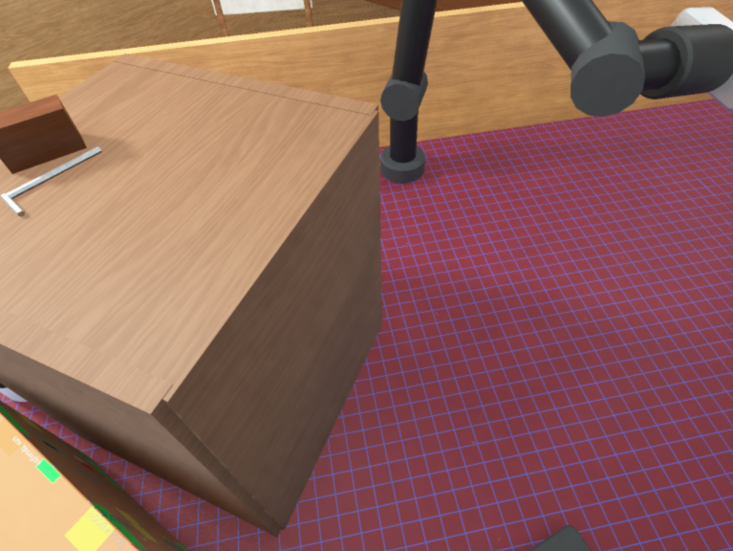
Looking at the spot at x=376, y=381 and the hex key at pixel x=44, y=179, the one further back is the spot at x=376, y=381.
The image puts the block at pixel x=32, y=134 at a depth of 33.6 cm.
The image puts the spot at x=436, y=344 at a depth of 61.4 cm.
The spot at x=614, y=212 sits 75.5 cm from the camera.
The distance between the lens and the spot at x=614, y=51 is 40.1 cm.
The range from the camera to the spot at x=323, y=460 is 52.6 cm.
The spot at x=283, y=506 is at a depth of 45.5 cm.
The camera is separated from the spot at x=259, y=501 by 38.8 cm.
